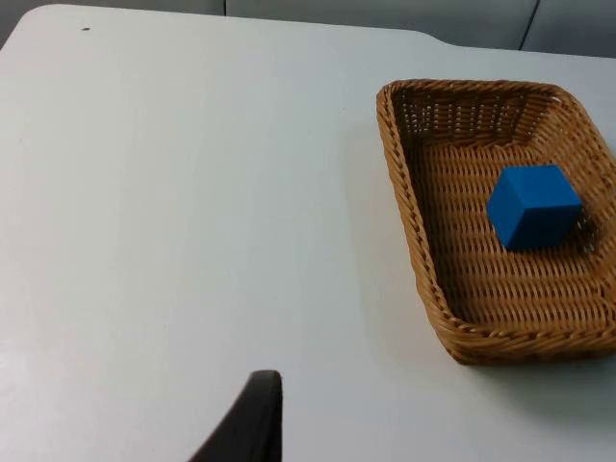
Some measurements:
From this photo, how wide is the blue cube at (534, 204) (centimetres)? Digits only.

7.8

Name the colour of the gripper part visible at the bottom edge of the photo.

Black

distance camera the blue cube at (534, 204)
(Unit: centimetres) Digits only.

47.5

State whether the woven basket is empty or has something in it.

The basket has a single blue cube in it.

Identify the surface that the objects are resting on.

A white tabletop

